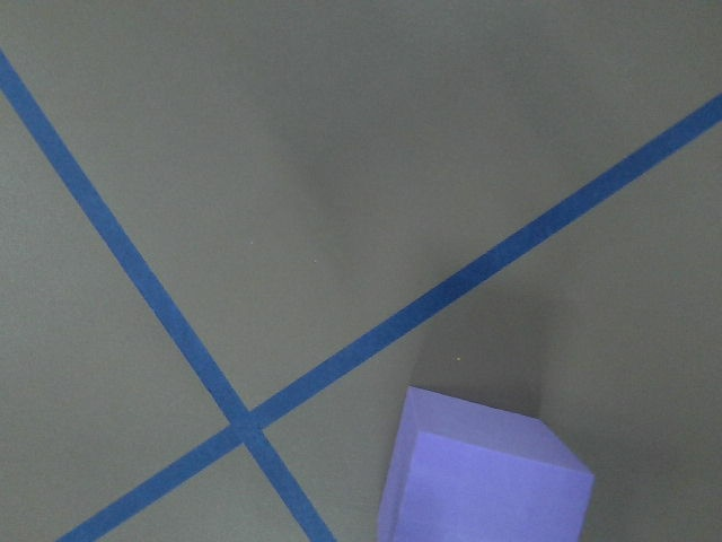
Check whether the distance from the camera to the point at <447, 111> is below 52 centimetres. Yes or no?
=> Yes.
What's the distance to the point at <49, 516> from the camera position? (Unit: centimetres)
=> 23.9 centimetres.
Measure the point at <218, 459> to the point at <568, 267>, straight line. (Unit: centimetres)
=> 17.8 centimetres.
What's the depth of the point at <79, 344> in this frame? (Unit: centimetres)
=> 23.6 centimetres.
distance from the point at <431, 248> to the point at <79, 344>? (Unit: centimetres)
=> 16.4 centimetres.
